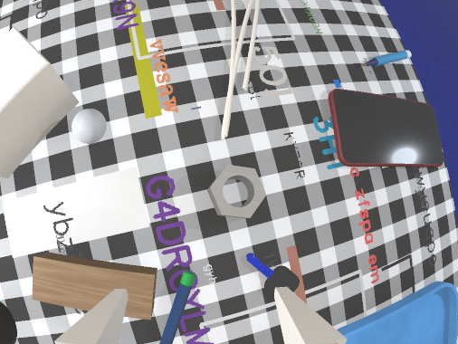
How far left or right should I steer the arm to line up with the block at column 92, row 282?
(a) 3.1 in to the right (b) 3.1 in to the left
b
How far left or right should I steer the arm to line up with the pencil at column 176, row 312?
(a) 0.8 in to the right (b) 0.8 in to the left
b
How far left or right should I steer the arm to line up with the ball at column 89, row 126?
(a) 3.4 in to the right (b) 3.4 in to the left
b
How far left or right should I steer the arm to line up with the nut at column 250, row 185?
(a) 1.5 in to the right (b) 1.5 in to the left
a
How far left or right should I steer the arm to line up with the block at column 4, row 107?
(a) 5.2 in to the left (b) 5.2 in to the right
a
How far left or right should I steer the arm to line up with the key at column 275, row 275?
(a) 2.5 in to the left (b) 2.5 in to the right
b
